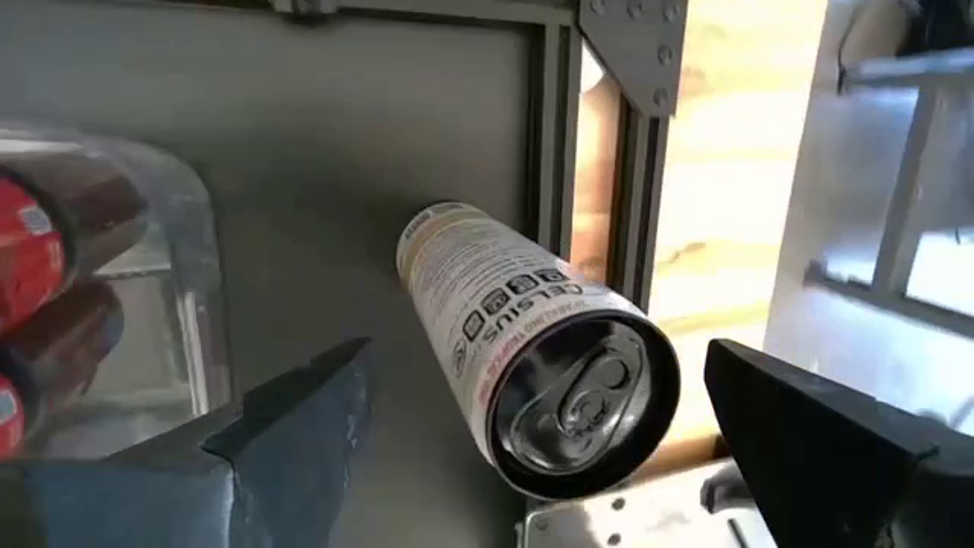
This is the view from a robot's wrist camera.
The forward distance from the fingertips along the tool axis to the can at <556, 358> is 11 mm.
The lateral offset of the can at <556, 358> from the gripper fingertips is 4 mm to the right.
